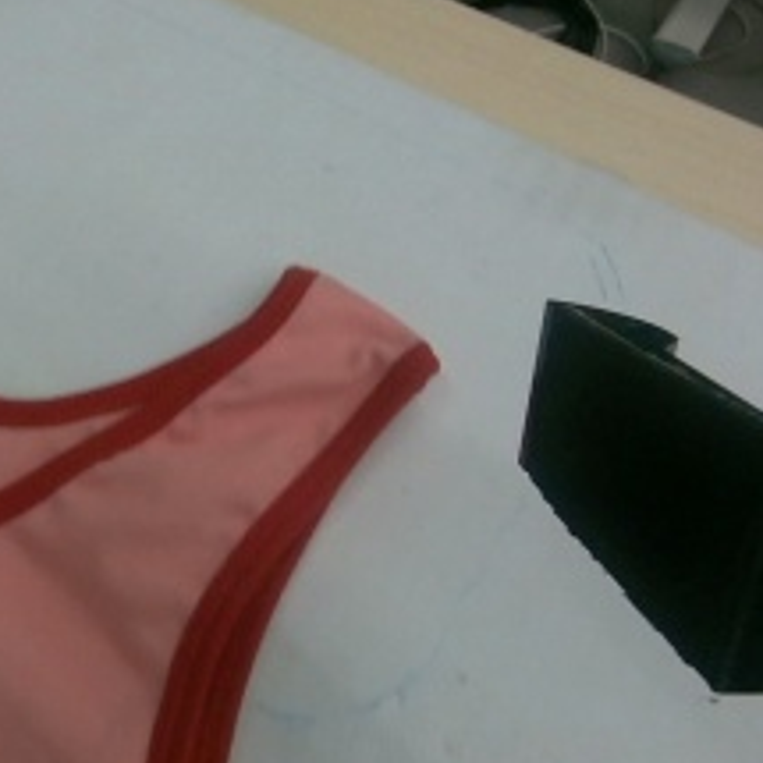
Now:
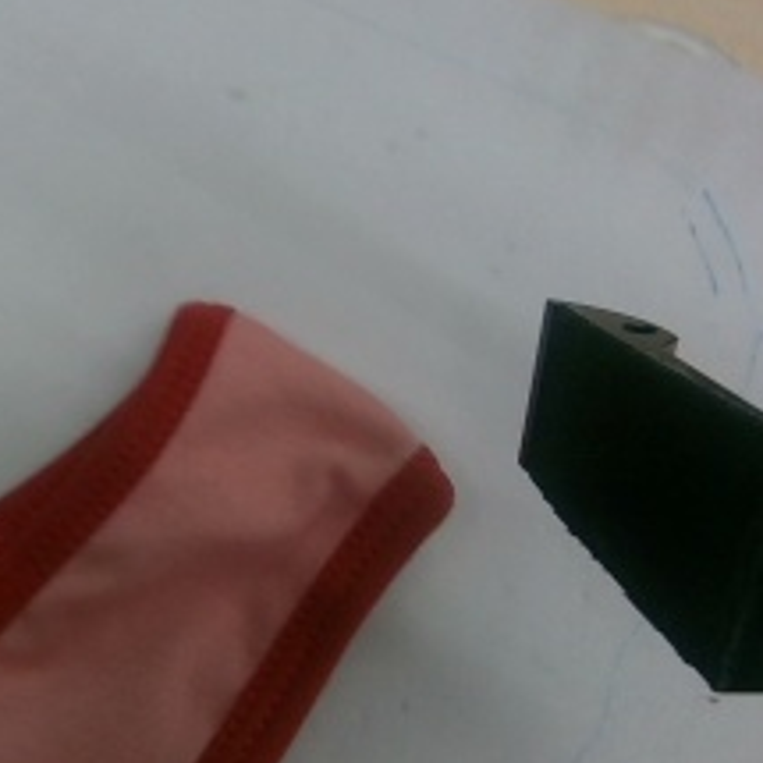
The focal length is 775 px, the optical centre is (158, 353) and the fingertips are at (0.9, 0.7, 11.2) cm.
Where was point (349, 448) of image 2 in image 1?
[383, 342]
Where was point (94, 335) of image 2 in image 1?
[232, 279]
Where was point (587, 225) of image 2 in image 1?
[532, 257]
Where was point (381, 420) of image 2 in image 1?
[402, 332]
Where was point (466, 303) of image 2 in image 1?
[457, 287]
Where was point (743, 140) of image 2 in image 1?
[628, 222]
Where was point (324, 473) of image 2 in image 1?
[367, 352]
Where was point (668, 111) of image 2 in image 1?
[585, 203]
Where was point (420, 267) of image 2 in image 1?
[431, 266]
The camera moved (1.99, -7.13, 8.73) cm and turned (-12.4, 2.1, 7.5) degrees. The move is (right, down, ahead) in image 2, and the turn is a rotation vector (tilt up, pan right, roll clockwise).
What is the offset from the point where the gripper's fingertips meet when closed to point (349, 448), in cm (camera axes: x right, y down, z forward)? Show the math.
Same point in image 1: (383, 342)
Lens distortion: small
Without the rotation = (383, 342) rotated by (12.4, -2.1, -7.5) degrees = (344, 144)
Shift in y = 144 - 448 = -304 px
Pixels from centre = 144 - 353 = -209 px
Depth = (focal length × move down - pixels from centre × move ahead) / shift = (775 × (-7.13) - (-209) × 8.73) / (-304) = (-5525.75 - (-1824.57)) / (-304) = -3701.18 / (-304) = 12.2 cm
Right of the camera = (x - centre x) × depth / focal length = (349 - 158) × 12.2 / 775 = 3.0 cm
Down from the camera = (y - centre y) × depth / focal length = (448 - 353) × 12.2 / 775 = 1.5 cm
Offset = (right, down, depth) - fingertips = (3.0, 1.5, 12.2) - (0.9, 0.7, 11.2) = (2.1, 0.8, 1.0) cm
Between the fingers? maybe
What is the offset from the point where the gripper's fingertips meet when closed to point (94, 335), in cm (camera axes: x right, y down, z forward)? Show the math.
Same point in image 1: (232, 279)
Lens distortion: small
Without the rotation = (232, 279) rotated by (12.4, -2.1, -7.5) degrees = (184, 97)
Shift in y = 97 - 335 = -238 px
Pixels from centre = 97 - 353 = -256 px
Depth = (focal length × move down - pixels from centre × move ahead) / shift = (775 × (-7.13) - (-256) × 8.73) / (-238) = (-5525.75 - (-2234.88)) / (-238) = -3290.87 / (-238) = 13.8 cm
Right of the camera = (x - centre x) × depth / focal length = (94 - 158) × 13.8 / 775 = -1.1 cm
Down from the camera = (y - centre y) × depth / focal length = (335 - 353) × 13.8 / 775 = -0.3 cm
Offset = (right, down, depth) - fingertips = (-1.1, -0.3, 13.8) - (0.9, 0.7, 11.2) = (-2.0, -1.0, 2.6) cm
Between the fingers? no
